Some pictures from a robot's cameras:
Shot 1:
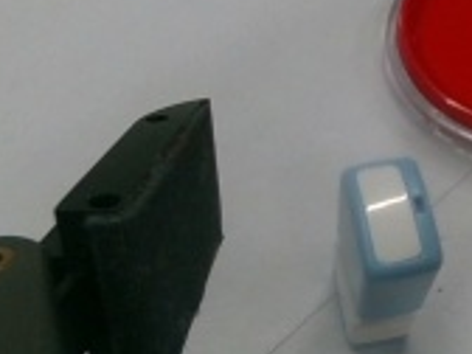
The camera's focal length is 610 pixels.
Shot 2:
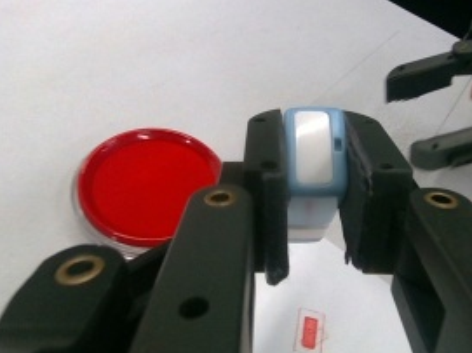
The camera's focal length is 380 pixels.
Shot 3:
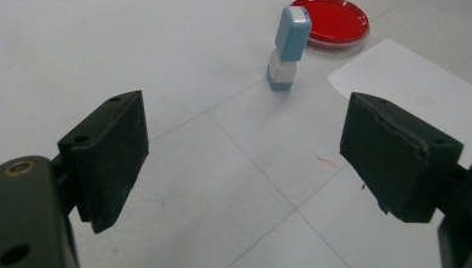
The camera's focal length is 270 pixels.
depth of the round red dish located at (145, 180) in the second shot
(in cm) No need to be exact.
21
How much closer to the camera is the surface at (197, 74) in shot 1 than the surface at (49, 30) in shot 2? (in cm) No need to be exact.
9
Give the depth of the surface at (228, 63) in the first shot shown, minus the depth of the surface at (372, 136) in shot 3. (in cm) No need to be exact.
11
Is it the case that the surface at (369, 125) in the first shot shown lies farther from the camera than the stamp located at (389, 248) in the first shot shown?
Yes
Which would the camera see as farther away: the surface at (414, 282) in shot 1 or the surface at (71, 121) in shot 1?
surface at (71, 121) in shot 1
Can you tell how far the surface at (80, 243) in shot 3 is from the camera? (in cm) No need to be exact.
13
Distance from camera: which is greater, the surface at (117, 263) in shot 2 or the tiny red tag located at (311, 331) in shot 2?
tiny red tag located at (311, 331) in shot 2
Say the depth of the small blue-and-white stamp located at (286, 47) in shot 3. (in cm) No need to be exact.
18
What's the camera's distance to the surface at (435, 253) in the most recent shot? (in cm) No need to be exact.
15
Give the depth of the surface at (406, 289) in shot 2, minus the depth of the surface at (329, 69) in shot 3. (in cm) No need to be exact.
-15
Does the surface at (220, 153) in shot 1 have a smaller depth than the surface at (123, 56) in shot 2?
Yes
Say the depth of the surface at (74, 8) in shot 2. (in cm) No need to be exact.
31
